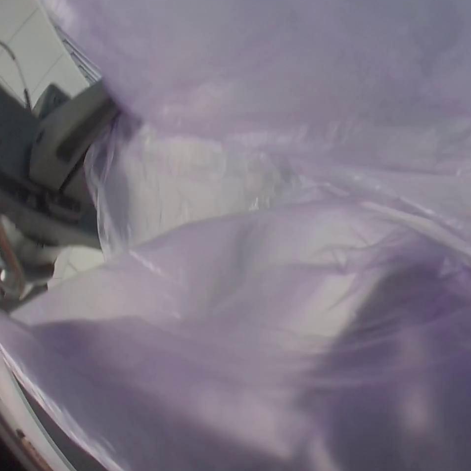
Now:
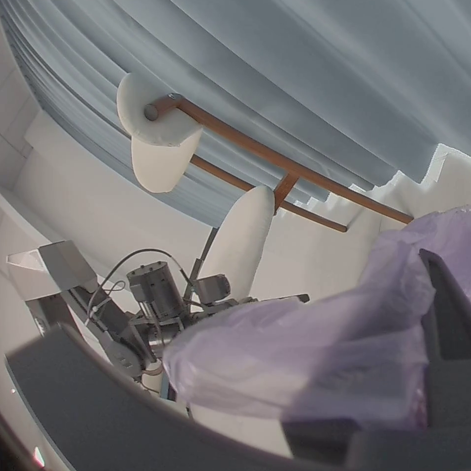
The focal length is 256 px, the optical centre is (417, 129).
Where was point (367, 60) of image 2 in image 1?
out of view
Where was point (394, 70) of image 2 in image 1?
out of view
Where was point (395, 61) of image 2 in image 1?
out of view
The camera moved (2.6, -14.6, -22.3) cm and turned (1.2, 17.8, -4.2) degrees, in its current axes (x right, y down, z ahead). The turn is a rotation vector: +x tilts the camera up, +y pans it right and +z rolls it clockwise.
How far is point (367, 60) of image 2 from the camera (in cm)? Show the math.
Same point in image 1: out of view, so can't triangulate
Estimated depth ≈ 46.4 cm
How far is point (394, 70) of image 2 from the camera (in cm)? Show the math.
Same point in image 1: out of view, so can't triangulate
Estimated depth ≈ 49.5 cm
